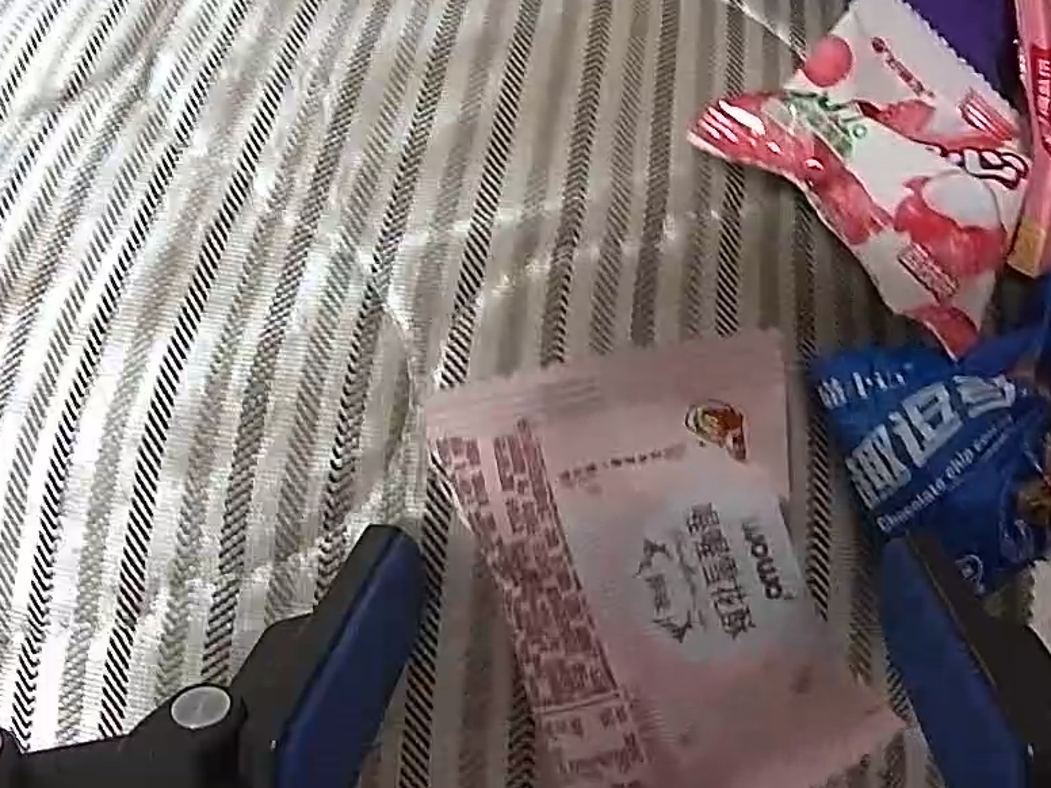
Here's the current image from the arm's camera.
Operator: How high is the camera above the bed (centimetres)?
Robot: 13.0
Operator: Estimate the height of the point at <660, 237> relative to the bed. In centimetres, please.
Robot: 0.0
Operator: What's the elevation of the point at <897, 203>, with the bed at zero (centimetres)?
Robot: 2.0
